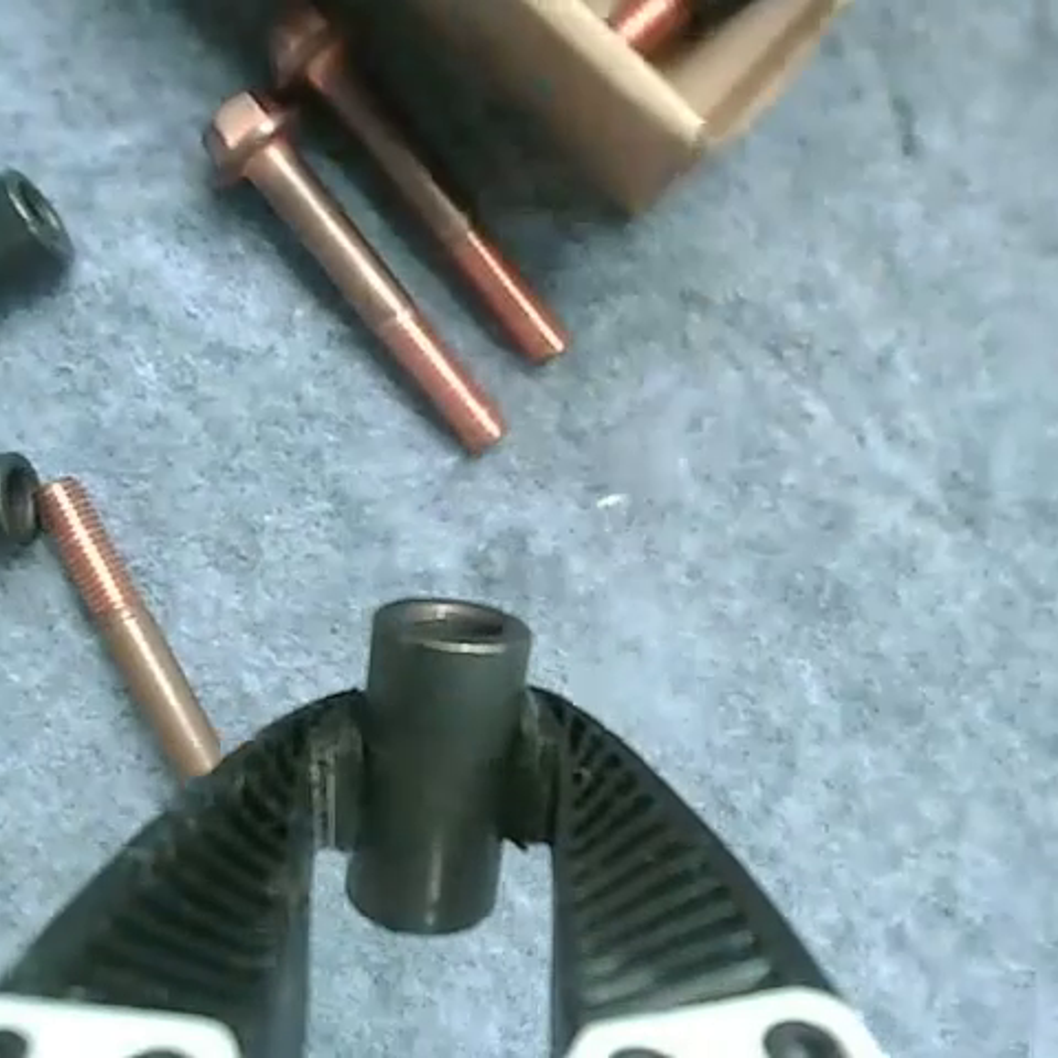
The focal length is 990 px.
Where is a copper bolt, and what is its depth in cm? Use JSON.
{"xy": [243, 142], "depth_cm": 16.8}
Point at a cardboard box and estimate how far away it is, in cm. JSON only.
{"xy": [635, 122], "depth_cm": 13.9}
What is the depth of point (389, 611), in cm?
11.6
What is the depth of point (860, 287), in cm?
18.7
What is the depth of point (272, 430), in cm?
18.9
